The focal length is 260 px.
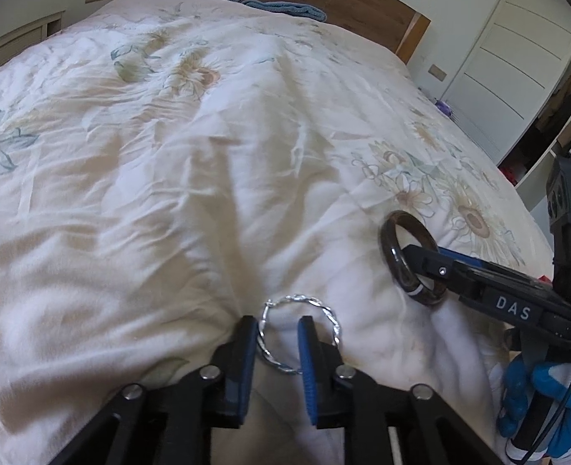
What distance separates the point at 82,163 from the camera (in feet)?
0.35

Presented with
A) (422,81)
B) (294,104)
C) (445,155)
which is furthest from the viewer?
(422,81)

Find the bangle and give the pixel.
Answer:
(396, 250)

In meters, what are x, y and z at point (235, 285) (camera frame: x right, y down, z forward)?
(-0.021, 0.022, 0.103)

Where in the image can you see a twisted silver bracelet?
[332, 317]

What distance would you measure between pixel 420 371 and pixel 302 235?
0.10 meters

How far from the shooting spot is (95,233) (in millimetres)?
82

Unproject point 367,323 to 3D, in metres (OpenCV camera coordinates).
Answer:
(0.042, 0.045, 0.118)

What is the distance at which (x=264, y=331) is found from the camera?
10.0cm

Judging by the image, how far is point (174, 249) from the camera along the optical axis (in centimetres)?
9.0

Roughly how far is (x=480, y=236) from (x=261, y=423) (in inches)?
10.65

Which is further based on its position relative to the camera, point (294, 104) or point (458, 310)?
point (294, 104)

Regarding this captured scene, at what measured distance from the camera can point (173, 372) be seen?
0.07 metres

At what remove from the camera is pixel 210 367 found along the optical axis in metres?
0.07

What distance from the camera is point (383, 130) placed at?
0.29m

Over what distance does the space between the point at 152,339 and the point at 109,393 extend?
0.084 ft

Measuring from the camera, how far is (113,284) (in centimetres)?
7.2

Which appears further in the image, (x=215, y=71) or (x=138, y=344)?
(x=215, y=71)

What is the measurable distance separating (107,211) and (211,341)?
7.1 cm

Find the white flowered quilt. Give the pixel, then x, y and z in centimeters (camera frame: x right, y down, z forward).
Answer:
(155, 183), at (-5.7, -2.3, 10.2)
